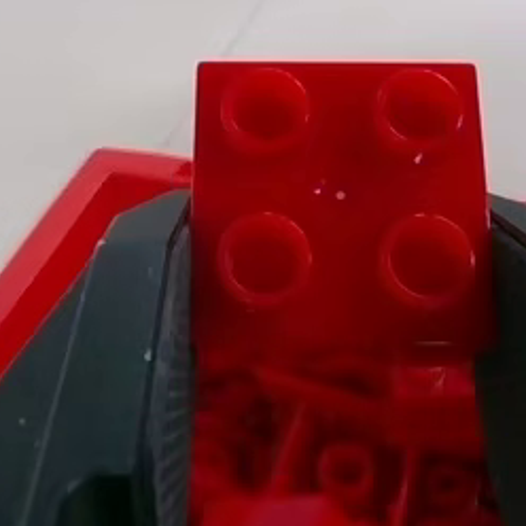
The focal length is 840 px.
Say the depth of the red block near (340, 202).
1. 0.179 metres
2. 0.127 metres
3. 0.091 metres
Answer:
3
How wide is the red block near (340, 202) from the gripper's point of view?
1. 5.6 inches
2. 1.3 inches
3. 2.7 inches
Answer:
2
